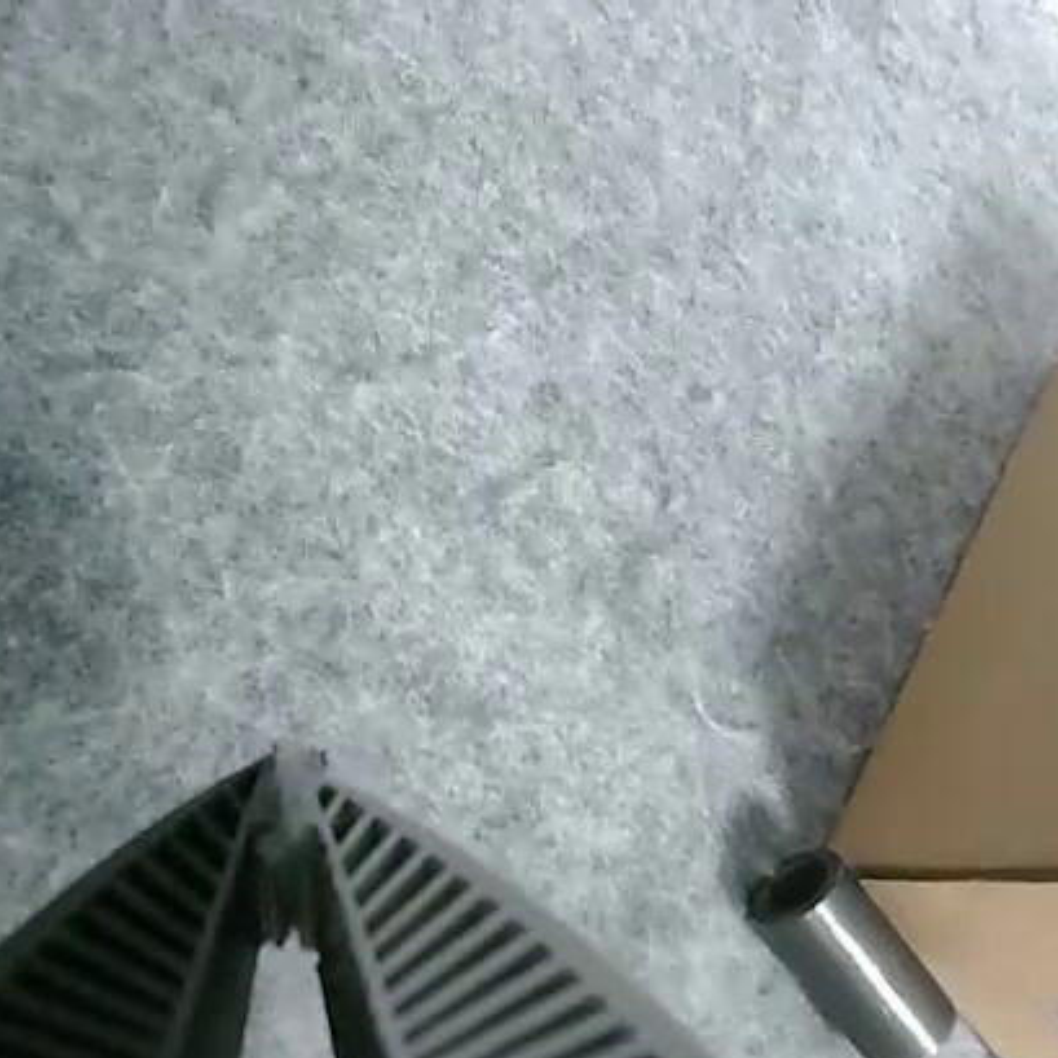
Next, the distance between the dark metal sleeve at pixel (852, 960) and the cardboard box at pixel (1046, 699). Answer: Approximately 54 millimetres
the dark metal sleeve how wide Answer: Approximately 18 millimetres
In this picture, how far from the camera is the dark metal sleeve? Answer: Approximately 190 millimetres
